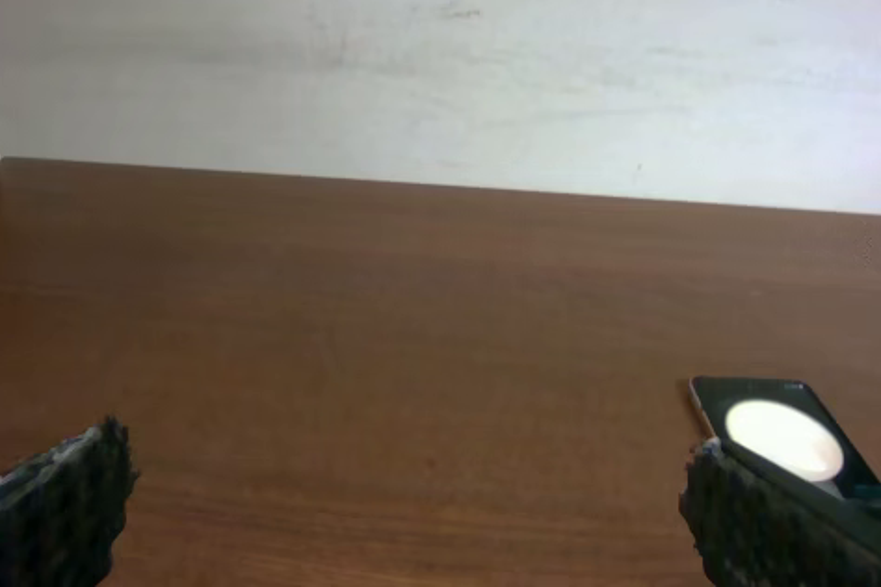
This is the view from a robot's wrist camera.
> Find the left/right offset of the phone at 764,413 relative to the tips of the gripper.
right by 7.7 inches
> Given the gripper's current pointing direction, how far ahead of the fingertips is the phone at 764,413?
~7.7 inches
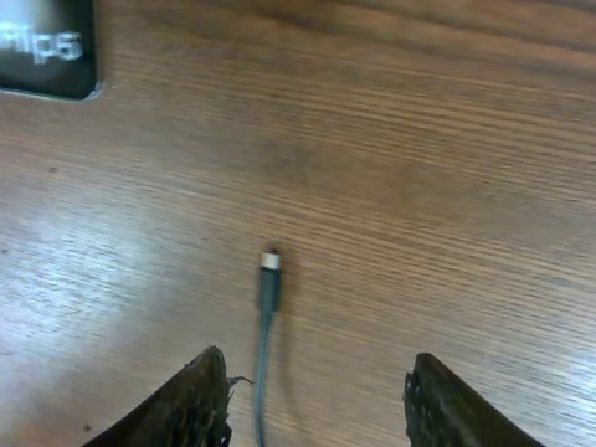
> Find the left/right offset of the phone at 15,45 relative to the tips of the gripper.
left by 5.7 inches
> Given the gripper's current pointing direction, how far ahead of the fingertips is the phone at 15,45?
~5.2 inches
